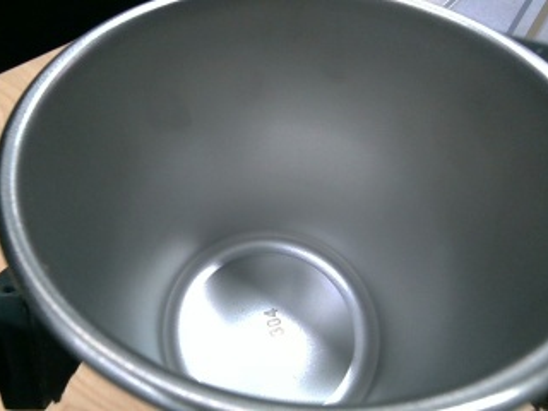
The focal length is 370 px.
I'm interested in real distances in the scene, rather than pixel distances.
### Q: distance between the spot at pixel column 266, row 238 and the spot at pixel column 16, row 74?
roughly 36.6 cm

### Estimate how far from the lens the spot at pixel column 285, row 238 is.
roughly 14.9 cm

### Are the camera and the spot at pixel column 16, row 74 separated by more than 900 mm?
nope

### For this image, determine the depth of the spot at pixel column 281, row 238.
roughly 14.9 cm

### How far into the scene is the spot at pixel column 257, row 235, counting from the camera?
roughly 14.8 cm

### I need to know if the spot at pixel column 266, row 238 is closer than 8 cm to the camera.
nope

